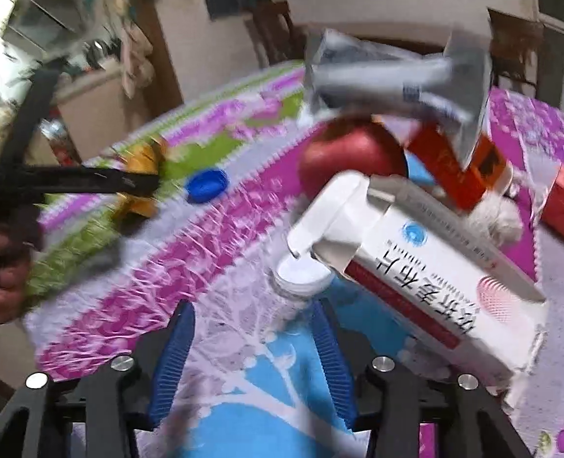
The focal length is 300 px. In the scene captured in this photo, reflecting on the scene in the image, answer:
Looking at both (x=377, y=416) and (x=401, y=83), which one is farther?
(x=401, y=83)

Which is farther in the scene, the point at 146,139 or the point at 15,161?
the point at 146,139

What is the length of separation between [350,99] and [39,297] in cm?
27.2

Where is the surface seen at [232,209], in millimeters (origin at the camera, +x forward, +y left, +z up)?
(233, 38, 15)

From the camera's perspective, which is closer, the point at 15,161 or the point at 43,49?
the point at 15,161

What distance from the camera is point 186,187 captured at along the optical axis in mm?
253

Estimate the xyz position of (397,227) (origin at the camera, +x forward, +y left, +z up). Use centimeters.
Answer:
(11.8, -4.8, 0.1)

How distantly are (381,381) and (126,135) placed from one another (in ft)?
5.729

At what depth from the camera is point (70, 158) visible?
48.95 inches

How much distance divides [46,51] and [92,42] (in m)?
0.789

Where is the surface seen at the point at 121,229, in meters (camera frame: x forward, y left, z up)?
(0.234, 0.138, -0.001)

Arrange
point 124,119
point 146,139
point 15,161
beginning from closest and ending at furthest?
1. point 15,161
2. point 146,139
3. point 124,119

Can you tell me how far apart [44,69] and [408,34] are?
1.261 meters

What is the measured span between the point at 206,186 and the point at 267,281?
124 millimetres

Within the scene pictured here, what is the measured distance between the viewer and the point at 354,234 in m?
0.120

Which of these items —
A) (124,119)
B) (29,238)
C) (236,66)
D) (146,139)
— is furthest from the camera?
(236,66)

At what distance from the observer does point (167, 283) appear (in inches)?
7.16

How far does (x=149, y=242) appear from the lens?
0.708 ft

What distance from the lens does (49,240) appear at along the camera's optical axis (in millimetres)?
239

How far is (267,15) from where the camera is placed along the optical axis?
155.4 centimetres

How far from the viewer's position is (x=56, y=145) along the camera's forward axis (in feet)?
3.818

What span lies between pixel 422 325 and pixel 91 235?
0.263 m

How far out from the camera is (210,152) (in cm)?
32.2
